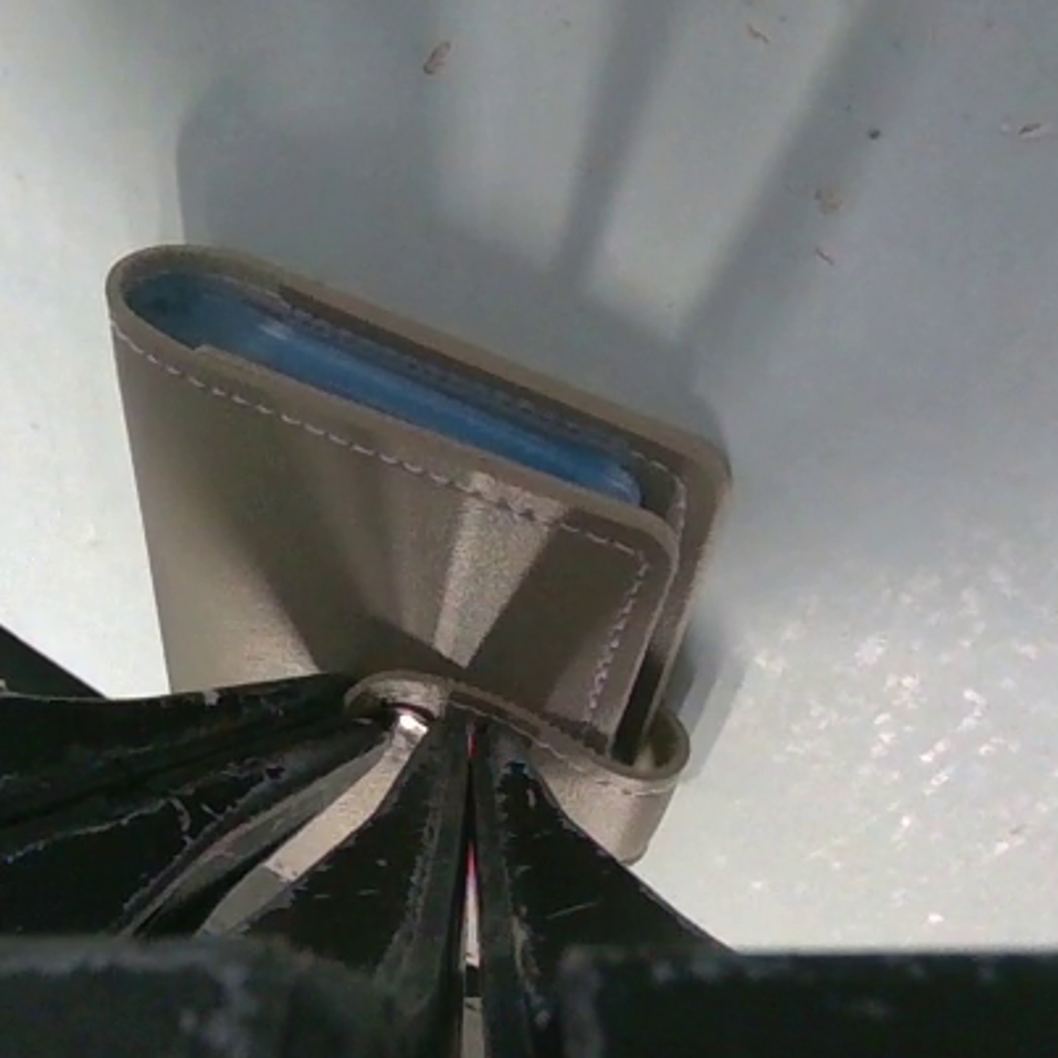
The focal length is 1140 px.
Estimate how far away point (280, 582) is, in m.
0.146
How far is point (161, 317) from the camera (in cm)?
13.5
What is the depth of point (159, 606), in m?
0.165
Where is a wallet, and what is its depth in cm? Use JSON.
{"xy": [430, 525], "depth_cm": 12.8}
